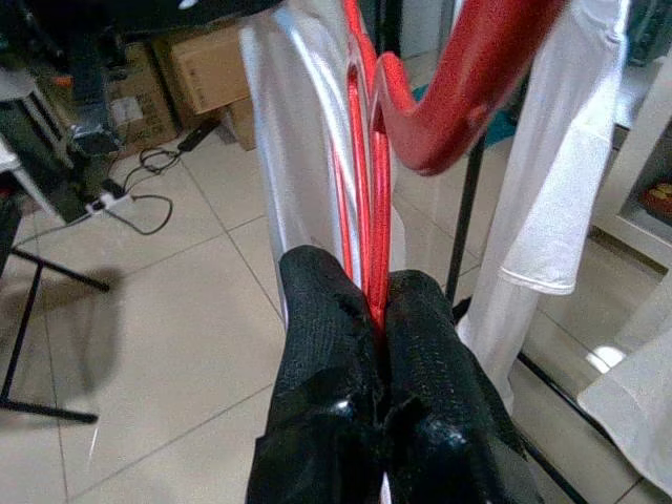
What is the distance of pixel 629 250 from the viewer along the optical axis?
113.9cm

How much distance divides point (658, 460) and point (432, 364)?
2.500 feet

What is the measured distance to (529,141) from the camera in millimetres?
598

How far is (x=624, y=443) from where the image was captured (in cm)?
63.4

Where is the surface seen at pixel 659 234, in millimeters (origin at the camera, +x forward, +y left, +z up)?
(1073, -832, 30)

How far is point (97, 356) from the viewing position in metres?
1.048

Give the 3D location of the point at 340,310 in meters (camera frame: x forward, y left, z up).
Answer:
(0.071, -0.001, -0.011)

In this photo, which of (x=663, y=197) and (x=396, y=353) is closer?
(x=396, y=353)

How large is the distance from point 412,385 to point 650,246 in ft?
4.265

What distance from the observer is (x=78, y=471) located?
2.854ft

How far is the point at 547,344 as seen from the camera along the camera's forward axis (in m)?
0.971

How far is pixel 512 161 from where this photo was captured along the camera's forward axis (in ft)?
2.166

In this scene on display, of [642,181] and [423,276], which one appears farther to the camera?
[642,181]

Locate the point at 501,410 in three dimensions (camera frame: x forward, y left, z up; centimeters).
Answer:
(6.8, -2.7, -2.6)

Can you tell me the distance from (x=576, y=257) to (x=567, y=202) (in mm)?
77

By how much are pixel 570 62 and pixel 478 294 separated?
0.480 metres

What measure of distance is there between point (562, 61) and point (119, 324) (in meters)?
1.115

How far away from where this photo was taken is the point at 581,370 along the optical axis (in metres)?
0.921

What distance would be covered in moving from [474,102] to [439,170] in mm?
11

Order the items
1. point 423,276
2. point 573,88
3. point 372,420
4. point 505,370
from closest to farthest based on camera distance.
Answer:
point 372,420 → point 423,276 → point 573,88 → point 505,370

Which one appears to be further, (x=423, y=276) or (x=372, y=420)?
(x=423, y=276)

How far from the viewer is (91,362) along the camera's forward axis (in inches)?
40.88

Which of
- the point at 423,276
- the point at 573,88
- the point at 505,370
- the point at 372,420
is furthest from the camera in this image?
the point at 505,370
